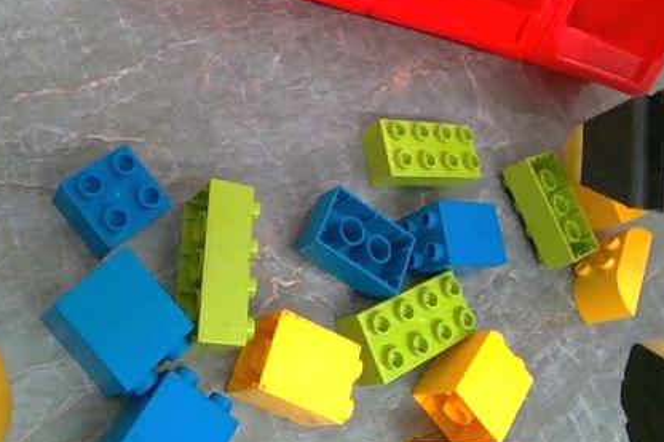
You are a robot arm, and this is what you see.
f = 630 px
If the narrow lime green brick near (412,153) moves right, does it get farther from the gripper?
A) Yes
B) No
A
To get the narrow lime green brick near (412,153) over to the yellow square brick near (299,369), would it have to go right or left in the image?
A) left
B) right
A
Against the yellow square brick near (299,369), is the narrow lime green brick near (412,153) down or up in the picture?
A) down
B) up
B
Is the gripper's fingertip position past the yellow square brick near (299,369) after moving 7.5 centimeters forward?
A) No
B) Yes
A
